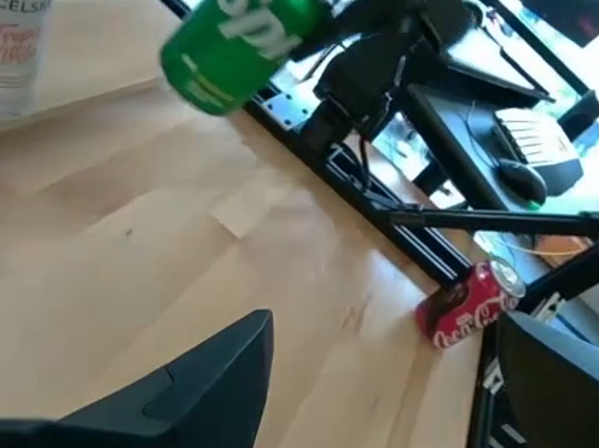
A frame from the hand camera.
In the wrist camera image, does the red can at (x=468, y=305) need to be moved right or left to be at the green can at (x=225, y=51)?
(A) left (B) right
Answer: A
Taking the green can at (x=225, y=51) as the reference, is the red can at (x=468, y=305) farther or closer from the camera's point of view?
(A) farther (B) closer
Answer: A
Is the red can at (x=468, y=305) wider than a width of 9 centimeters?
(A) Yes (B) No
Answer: B
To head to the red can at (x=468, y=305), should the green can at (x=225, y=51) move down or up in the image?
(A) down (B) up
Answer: A
